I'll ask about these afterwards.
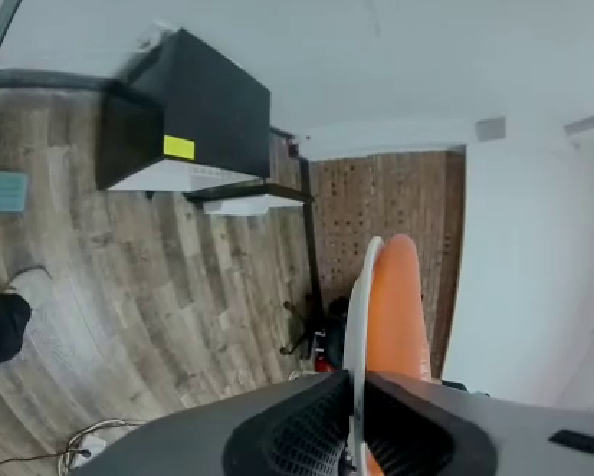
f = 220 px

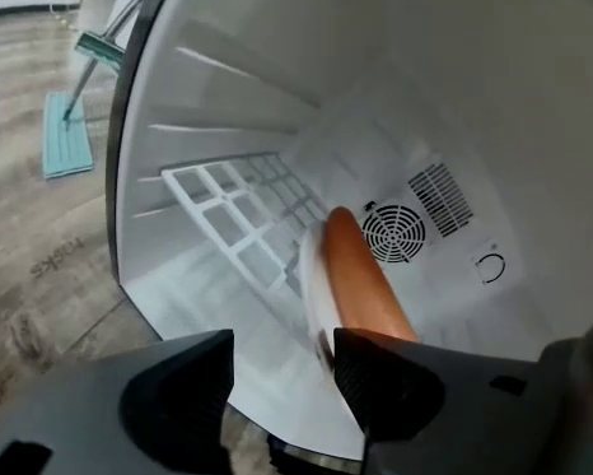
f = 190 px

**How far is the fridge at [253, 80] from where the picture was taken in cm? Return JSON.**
{"result_cm": 10.2}

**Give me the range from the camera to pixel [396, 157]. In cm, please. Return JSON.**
{"result_cm": 20.3}

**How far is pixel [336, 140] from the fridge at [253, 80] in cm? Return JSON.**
{"result_cm": 14.1}

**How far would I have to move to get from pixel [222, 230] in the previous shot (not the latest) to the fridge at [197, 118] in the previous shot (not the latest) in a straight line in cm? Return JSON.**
{"result_cm": 77.3}

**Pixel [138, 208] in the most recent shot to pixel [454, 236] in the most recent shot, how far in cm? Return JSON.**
{"result_cm": 33.7}

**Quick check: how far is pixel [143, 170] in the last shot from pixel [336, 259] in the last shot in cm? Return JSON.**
{"result_cm": 13.8}

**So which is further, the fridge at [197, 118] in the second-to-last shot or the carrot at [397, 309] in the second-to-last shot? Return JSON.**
{"result": "fridge"}

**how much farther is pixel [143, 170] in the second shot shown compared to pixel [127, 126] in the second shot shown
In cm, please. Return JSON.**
{"result_cm": 2.9}

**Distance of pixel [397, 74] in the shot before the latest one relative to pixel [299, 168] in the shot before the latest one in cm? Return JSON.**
{"result_cm": 131.1}

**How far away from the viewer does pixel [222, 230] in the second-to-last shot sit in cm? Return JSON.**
{"result_cm": 122.8}

